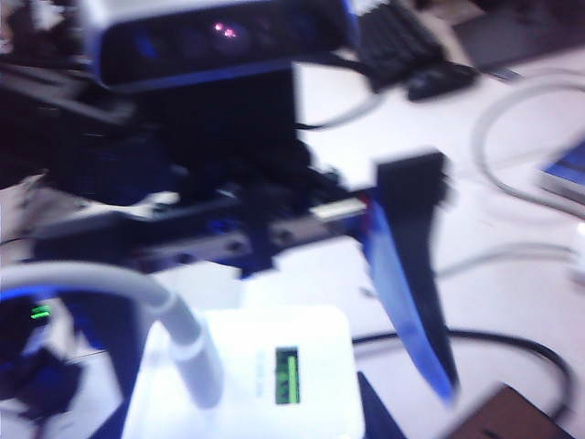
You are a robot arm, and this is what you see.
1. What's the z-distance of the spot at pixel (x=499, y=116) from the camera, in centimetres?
It's roughly 58 centimetres from the lens.
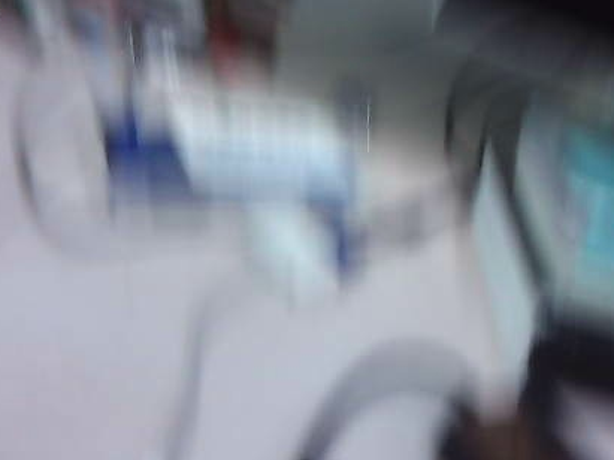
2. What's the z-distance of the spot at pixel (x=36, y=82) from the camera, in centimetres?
It's roughly 61 centimetres from the lens.
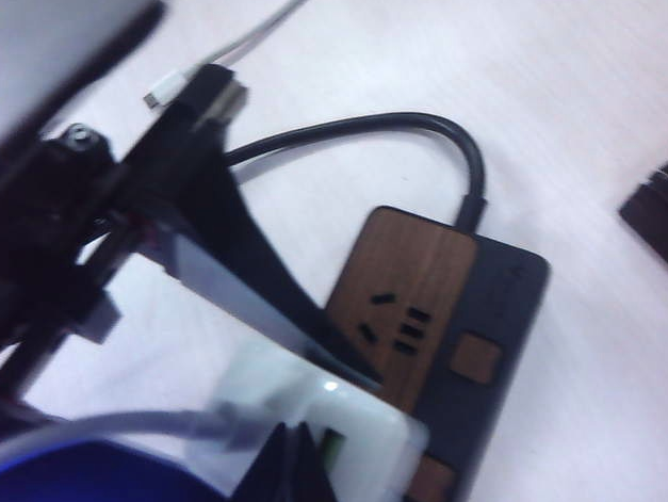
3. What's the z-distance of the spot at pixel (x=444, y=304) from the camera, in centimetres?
It's roughly 16 centimetres from the lens.
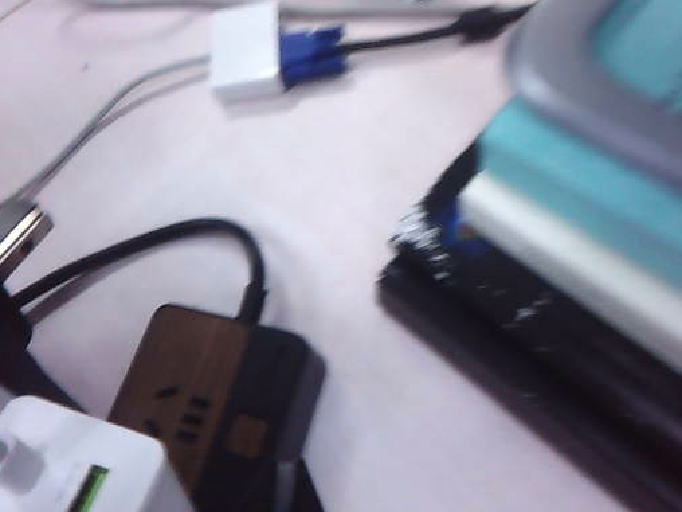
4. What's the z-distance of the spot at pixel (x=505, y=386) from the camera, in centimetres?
It's roughly 23 centimetres from the lens.
